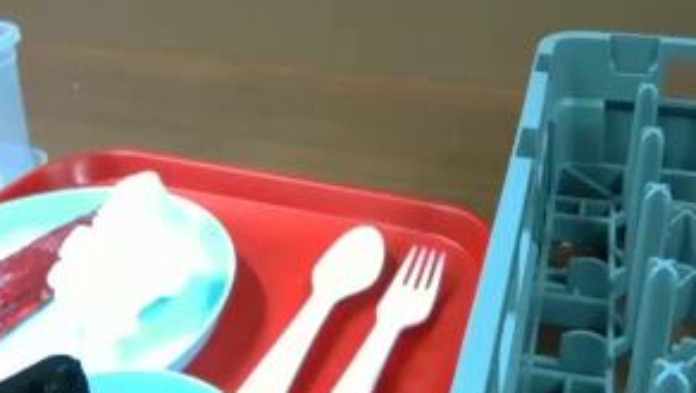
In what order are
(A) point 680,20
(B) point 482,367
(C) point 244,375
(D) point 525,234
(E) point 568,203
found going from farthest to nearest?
1. (A) point 680,20
2. (E) point 568,203
3. (C) point 244,375
4. (D) point 525,234
5. (B) point 482,367

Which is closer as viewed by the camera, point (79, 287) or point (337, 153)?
point (79, 287)

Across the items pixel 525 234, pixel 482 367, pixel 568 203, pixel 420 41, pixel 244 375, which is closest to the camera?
pixel 482 367

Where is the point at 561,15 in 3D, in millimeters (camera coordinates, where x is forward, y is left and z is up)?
(569, -164, 139)

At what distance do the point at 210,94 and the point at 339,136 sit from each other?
134mm

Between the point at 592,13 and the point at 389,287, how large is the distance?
0.955 feet

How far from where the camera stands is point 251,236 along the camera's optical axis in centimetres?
45.6

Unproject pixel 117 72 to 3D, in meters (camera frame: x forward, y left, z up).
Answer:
(0.691, 0.195, 0.108)

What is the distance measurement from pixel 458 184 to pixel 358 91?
167 millimetres

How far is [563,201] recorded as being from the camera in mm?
442

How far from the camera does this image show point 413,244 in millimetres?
436

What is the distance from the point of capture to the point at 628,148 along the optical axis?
17.89 inches

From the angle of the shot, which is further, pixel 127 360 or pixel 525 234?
pixel 127 360

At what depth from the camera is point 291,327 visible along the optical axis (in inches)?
14.55

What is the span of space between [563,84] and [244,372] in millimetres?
236

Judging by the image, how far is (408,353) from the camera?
36.5 centimetres

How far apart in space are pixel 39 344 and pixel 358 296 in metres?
0.148

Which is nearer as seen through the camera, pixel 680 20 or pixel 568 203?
pixel 568 203

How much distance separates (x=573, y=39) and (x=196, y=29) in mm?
373

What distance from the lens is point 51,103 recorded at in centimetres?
64.3

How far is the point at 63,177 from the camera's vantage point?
513 millimetres

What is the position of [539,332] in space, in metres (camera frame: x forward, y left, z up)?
(0.362, -0.091, -0.064)

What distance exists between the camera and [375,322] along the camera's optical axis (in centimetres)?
38.3
